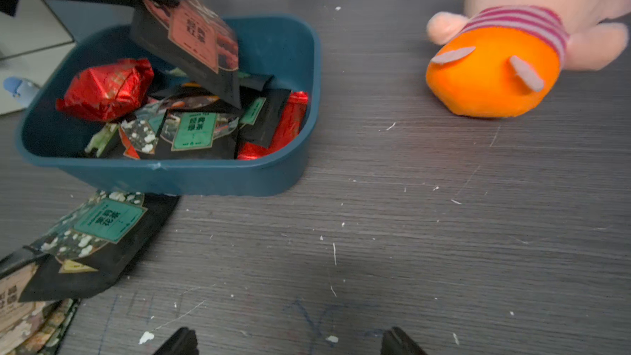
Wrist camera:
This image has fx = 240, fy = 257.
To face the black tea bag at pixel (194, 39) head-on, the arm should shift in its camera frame up.
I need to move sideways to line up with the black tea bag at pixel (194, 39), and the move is 7.8 cm to the left.
